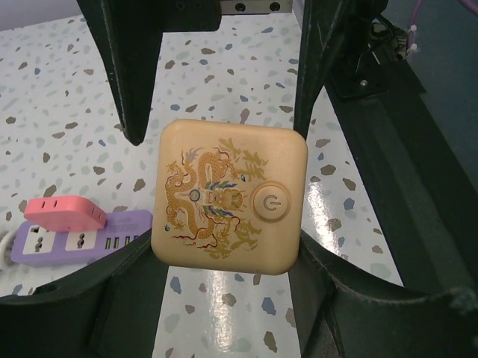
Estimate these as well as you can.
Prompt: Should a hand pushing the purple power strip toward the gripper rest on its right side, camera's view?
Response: no

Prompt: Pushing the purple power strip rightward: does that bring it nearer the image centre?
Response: yes

